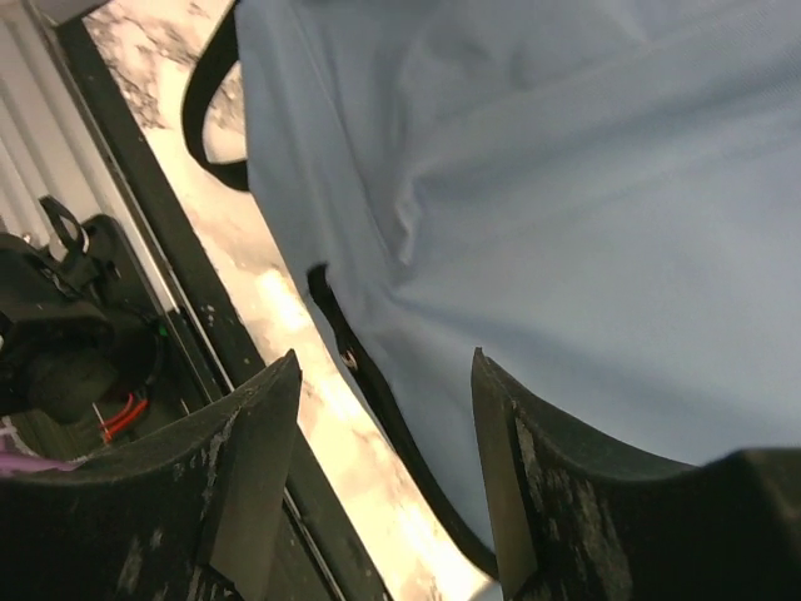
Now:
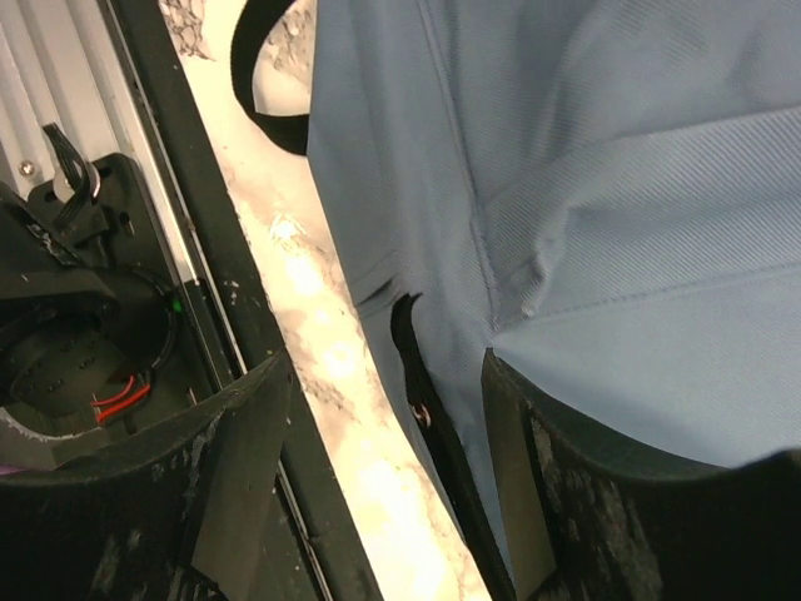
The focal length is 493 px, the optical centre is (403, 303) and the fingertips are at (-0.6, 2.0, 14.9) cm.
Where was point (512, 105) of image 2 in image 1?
[376, 115]
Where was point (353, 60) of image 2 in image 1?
[272, 108]
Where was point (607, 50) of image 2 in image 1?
[424, 68]
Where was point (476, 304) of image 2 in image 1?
[378, 268]
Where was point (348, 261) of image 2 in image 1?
[292, 263]
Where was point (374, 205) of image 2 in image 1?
[299, 212]
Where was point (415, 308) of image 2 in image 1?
[329, 275]
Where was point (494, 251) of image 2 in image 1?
[381, 223]
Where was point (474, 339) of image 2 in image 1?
[380, 295]
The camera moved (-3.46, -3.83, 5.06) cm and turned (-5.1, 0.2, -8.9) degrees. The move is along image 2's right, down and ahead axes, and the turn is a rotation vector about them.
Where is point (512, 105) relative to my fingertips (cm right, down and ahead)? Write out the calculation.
In image 1: (376, 115)
Lens distortion: small
Corrected for the turn = (376, 115) rotated by (5.1, -0.2, 8.9) degrees = (407, 61)
Disparity in x = 407 - 512 = -105 px
Pixels from centre = 407 - 403 = 4 px
Depth = (focal length · move right - pixels from centre · move ahead) / disparity = (493 · (-3.46) - 4 · 5.06) / (-105) = (-1705.78 - 20.24) / (-105) = -1726.02 / (-105) = 16.4 cm
Right of the camera = (x - centre x) · depth / focal length = (512 - 403) · 16.4 / 493 = 3.6 cm
Down from the camera = (y - centre y) · depth / focal length = (105 - 303) · 16.4 / 493 = -6.6 cm
From the fingertips = (right, down, depth) - fingertips = (3.6, -6.6, 16.4) - (-0.6, 2.0, 14.9) = (4.2, -8.6, 1.5) cm
If I closed now, would that point be between the fingertips? no
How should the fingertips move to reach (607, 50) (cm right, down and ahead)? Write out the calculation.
In image 1: (424, 68)
Lens distortion: small
Corrected for the turn = (424, 68) rotated by (5.1, -0.2, 8.9) degrees = (465, 18)
Disparity in x = 465 - 607 = -142 px
Pixels from centre = 465 - 403 = 62 px
Depth = (focal length · move right - pixels from centre · move ahead) / disparity = (493 · (-3.46) - 62 · 5.06) / (-142) = (-1705.78 - 313.72) / (-142) = -2019.5 / (-142) = 14.2 cm
Right of the camera = (x - centre x) · depth / focal length = (607 - 403) · 14.2 / 493 = 5.9 cm
Down from the camera = (y - centre y) · depth / focal length = (50 - 303) · 14.2 / 493 = -7.3 cm
From the fingertips = (right, down, depth) - fingertips = (5.9, -7.3, 14.2) - (-0.6, 2.0, 14.9) = (6.5, -9.3, -0.7) cm
If I closed now, would that point be between the fingertips? no
